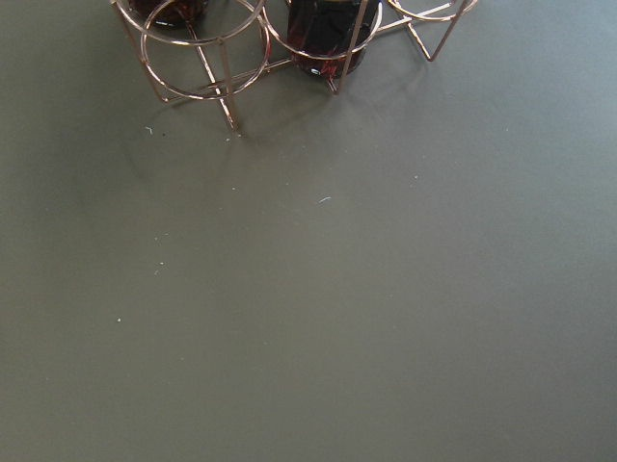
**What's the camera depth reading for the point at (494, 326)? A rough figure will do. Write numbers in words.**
Thirty-four centimetres

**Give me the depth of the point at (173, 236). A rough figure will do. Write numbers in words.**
Thirty-four centimetres

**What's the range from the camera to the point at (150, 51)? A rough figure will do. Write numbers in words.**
Thirty-seven centimetres

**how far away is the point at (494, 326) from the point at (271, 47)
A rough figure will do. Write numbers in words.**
Twenty-nine centimetres

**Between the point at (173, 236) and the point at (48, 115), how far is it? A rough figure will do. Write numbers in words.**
Fourteen centimetres

